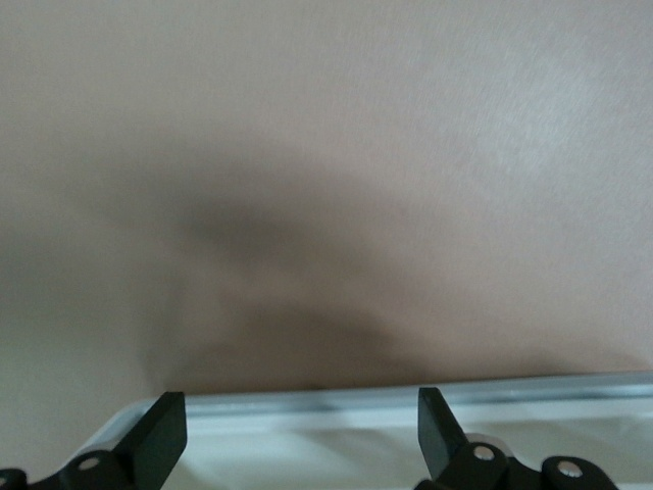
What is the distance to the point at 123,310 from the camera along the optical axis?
220mm

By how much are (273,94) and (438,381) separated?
0.162 metres

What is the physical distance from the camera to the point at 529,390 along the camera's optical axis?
18.5cm

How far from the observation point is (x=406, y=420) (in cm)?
18.7

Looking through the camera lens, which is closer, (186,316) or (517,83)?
(517,83)

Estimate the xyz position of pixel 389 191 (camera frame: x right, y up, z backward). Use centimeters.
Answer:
(2.8, 2.7, -18.4)

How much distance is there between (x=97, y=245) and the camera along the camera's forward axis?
0.694 ft

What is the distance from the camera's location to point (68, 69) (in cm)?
19.0

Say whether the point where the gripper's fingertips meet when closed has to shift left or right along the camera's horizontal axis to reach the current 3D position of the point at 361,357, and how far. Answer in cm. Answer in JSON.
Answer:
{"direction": "right", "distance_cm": 2.7}

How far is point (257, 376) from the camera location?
0.712 ft

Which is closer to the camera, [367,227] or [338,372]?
[367,227]

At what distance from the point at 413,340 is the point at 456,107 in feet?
0.368

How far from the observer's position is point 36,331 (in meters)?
0.231

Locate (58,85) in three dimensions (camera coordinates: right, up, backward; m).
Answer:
(-0.133, 0.081, -0.192)

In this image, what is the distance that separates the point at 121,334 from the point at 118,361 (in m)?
0.019

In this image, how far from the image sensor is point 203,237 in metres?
0.202

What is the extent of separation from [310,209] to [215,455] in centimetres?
13.8

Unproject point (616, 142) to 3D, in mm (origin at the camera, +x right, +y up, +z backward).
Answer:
(121, 45, -166)

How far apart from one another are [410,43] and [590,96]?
78mm

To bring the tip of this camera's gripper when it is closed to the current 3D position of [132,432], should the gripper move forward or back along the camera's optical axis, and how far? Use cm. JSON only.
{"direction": "back", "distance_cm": 4.5}

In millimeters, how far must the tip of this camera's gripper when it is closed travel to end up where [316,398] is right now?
37

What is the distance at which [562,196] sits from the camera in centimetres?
17.4

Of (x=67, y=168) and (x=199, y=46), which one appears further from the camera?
(x=67, y=168)

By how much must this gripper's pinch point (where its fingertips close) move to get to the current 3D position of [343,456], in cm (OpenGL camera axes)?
(1.7, -4.1, -3.2)

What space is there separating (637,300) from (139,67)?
0.838 ft
